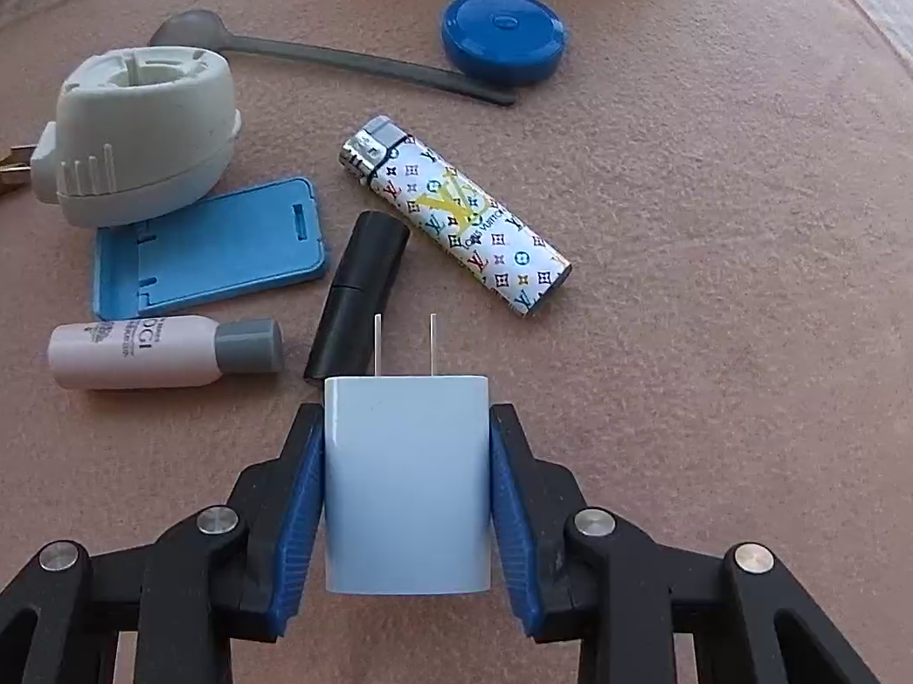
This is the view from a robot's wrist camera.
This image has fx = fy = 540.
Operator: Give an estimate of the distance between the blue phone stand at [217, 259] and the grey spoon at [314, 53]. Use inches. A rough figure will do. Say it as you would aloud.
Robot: Four inches
